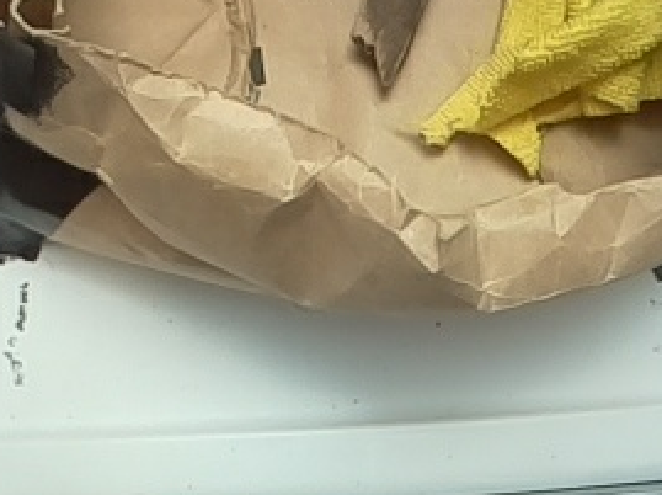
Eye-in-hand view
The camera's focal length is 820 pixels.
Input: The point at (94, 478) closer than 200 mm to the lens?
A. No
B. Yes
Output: A. No
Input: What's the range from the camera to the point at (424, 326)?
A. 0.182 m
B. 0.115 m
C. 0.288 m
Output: C. 0.288 m
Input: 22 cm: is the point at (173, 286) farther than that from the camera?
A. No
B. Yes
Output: B. Yes
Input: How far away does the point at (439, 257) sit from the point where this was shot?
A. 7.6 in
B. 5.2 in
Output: A. 7.6 in
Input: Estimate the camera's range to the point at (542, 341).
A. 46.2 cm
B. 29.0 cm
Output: B. 29.0 cm
